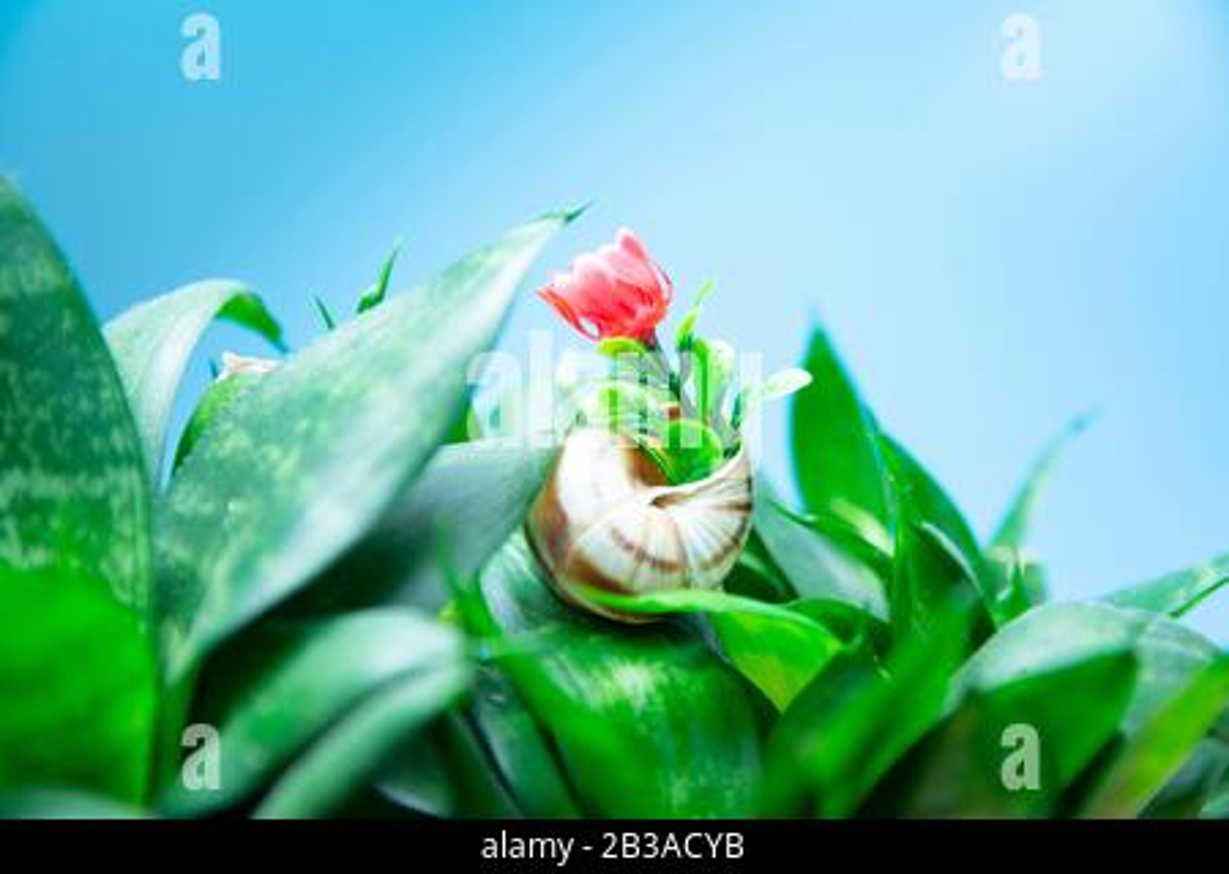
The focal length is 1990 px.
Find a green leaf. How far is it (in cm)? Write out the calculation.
Position in the image: (323, 449)
Edges: (165, 651), (547, 219)
Span in the image = sqrt((547 - 165)^2 + (651 - 219)^2) = 577 px
Physical span ≈ 8.0 cm
Distance = focal length * physical span / span in the image = 1990 * 8.0 / 577 = 27.6 cm
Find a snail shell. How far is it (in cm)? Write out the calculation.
Position in the image: (634, 523)
Edges: (528, 520), (749, 525)
Span in the image = sqrt((749 - 528)^2 + (525 - 520)^2) = 221 px
Physical span ≈ 3.5 cm
Distance = focal length * physical span / span in the image = 1990 * 3.5 / 221 = 31.5 cm
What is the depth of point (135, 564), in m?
0.28
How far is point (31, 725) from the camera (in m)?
0.26
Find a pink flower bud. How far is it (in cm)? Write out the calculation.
Position in the image: (613, 290)
Edges: (542, 296), (670, 285)
Span in the image = sqrt((670 - 542)^2 + (296 - 285)^2) = 128 px
Physical span ≈ 2.3 cm
Distance = focal length * physical span / span in the image = 1990 * 2.3 / 128 = 35.8 cm
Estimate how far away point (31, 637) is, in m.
0.25
